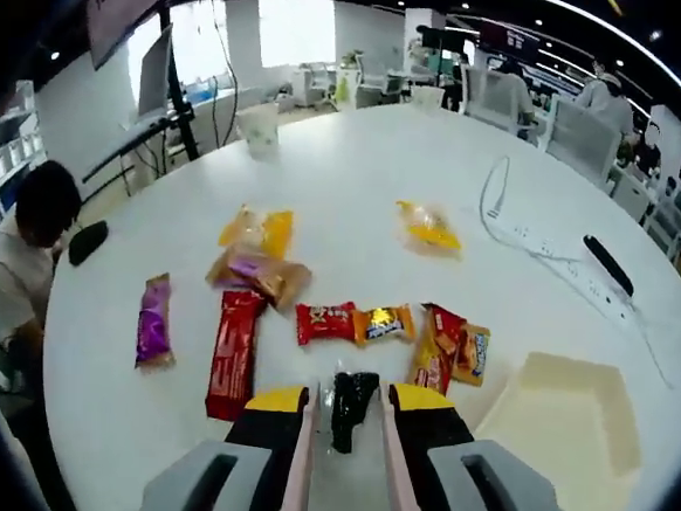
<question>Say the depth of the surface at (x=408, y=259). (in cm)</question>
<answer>Roughly 21.4cm.</answer>
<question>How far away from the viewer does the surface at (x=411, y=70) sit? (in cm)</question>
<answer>Roughly 314.8cm.</answer>
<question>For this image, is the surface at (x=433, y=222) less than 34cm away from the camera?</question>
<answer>Yep.</answer>
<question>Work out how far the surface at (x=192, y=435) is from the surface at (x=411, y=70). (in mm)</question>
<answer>Roughly 4595mm.</answer>
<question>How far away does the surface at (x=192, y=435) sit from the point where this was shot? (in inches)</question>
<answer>Roughly 4.3in.</answer>
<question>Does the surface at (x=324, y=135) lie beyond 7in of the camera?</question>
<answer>Yep.</answer>
